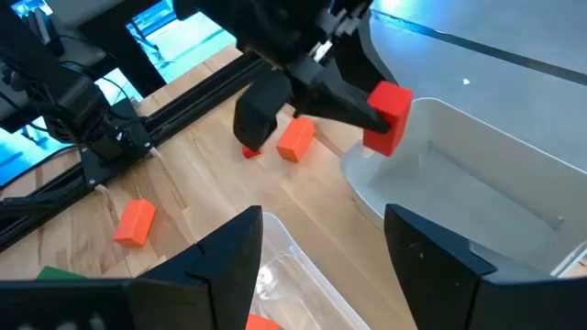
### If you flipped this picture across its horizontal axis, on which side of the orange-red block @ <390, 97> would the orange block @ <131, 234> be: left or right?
left

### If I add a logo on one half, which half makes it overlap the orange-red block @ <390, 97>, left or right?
right

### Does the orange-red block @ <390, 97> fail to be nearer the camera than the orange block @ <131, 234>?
no

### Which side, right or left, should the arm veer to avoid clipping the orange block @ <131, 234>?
right

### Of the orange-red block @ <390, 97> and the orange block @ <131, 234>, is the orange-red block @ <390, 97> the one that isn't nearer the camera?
no

